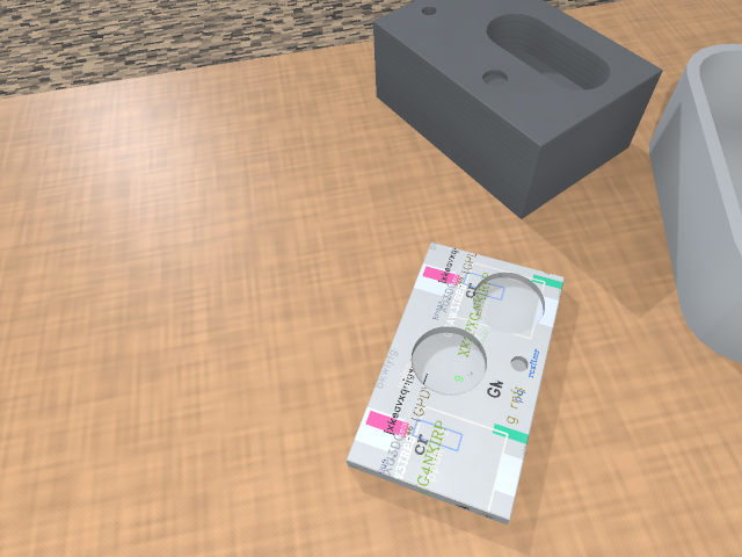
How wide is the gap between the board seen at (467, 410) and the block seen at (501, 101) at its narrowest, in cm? ~4 cm.
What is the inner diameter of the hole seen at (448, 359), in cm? ~4 cm.
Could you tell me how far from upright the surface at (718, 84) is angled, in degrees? ~0 deg.
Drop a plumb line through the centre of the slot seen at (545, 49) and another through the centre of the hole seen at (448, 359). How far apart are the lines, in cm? ~19 cm.
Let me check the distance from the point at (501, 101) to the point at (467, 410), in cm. ~17 cm.
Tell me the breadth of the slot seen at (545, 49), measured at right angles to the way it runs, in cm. ~4 cm.
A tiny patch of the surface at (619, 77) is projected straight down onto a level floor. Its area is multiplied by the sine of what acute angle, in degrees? ~90 deg.
